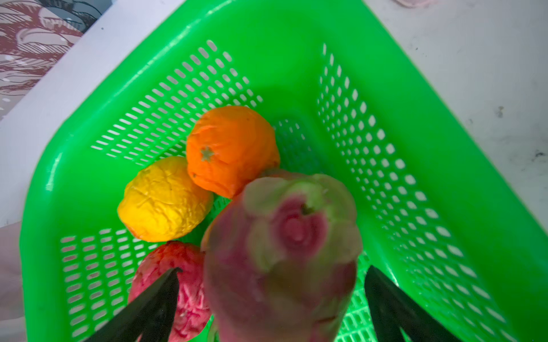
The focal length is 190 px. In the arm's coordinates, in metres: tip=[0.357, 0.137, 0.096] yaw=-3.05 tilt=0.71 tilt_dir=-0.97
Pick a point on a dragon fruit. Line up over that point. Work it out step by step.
Dragon fruit: at (261, 261)
Spot straight below the gripper: (271, 277)
Offset right in the picture ≈ 0.003 m
Offset up in the picture ≈ 0.013 m
Picture right, in the arm's axes = (cos(yaw), sin(yaw)) = (cos(-3.05), sin(-3.05)) = (-0.996, -0.091)
Picture up, in the arm's axes = (-sin(yaw), cos(yaw)) = (0.091, -0.996)
Move = offset right · picture right + offset up · picture up = 0.003 · (-0.996, -0.091) + 0.013 · (0.091, -0.996) = (-0.002, -0.013) m
Goal = tip + move = (0.357, 0.137) + (-0.002, -0.013) = (0.355, 0.124) m
Distance to move = √((-0.002)² + (-0.013)²) = 0.013 m
Lined up already (within 0.02 m)? 0.013 < 0.02, so yes
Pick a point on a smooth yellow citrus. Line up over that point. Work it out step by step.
Smooth yellow citrus: at (164, 205)
Spot straight below the gripper: (271, 277)
Offset right in the picture ≈ -0.094 m
Offset up in the picture ≈ 0.031 m
Picture right, in the arm's axes = (cos(yaw), sin(yaw)) = (cos(-3.05), sin(-3.05)) = (-0.996, -0.091)
Picture up, in the arm's axes = (-sin(yaw), cos(yaw)) = (0.091, -0.996)
Move = offset right · picture right + offset up · picture up = -0.094 · (-0.996, -0.091) + 0.031 · (0.091, -0.996) = (0.096, -0.022) m
Goal = tip + move = (0.357, 0.137) + (0.096, -0.022) = (0.453, 0.115) m
Distance to move = √(0.096² + (-0.022)²) = 0.098 m
Lined up already (within 0.02 m)? 0.098 ≥ 0.02, so no
